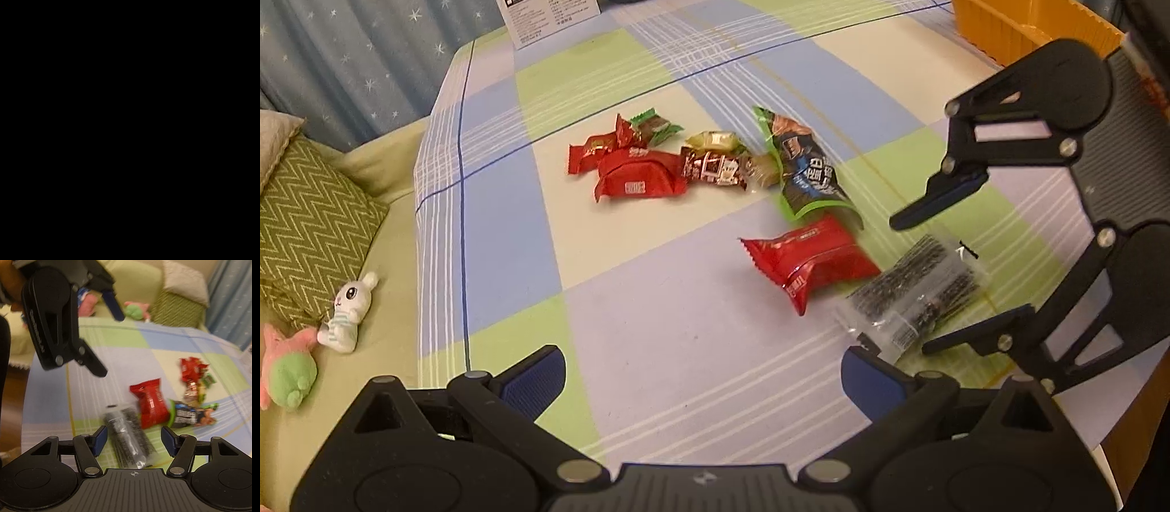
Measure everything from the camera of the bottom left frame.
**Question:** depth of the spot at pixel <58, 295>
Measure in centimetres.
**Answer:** ~8.9 cm

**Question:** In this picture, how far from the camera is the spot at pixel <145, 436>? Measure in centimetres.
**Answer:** ~15.3 cm

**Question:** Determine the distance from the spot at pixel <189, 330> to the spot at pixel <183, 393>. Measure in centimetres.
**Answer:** ~31.0 cm

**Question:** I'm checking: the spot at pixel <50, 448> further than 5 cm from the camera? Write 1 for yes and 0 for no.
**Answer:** 1

